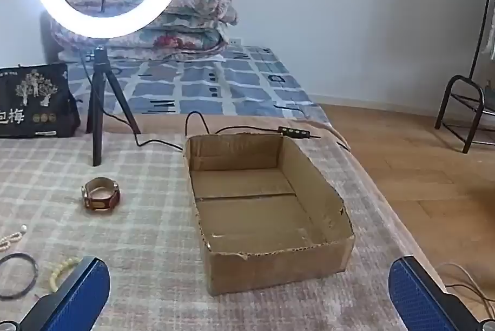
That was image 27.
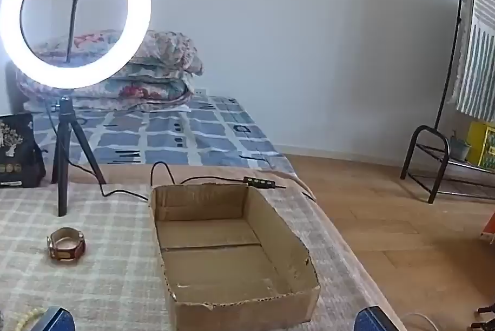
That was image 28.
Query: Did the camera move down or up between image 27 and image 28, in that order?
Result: up
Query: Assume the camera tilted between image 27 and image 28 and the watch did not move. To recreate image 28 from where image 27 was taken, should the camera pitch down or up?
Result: up
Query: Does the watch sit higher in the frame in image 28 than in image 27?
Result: no
